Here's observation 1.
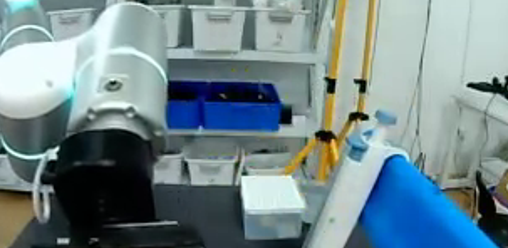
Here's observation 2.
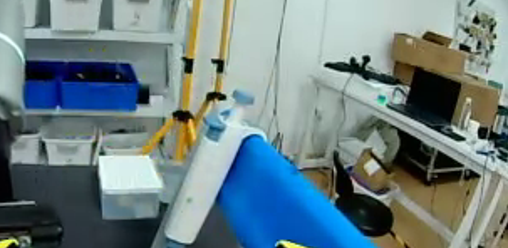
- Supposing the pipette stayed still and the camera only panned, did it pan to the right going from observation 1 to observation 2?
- Yes.
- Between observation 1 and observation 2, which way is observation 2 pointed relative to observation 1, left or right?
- Right.
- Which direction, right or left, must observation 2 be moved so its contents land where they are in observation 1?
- Right.
